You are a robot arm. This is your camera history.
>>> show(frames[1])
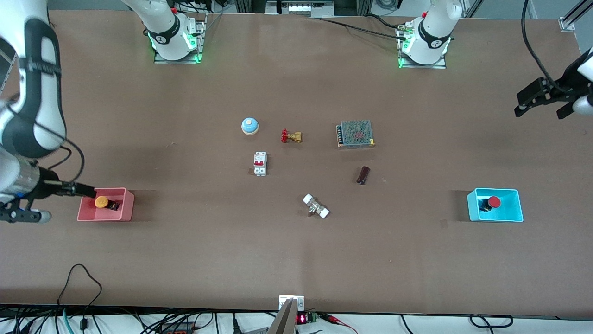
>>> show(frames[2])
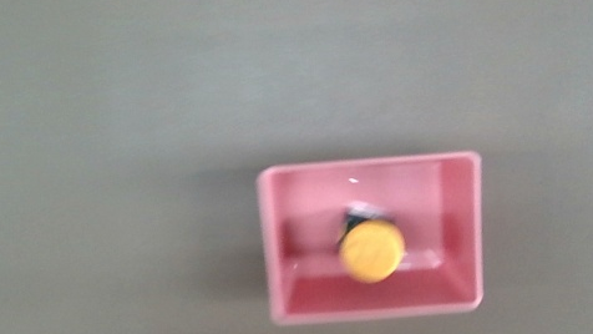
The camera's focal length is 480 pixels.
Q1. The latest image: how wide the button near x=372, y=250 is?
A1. 4.3cm

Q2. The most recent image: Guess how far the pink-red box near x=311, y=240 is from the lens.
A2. 39.6cm

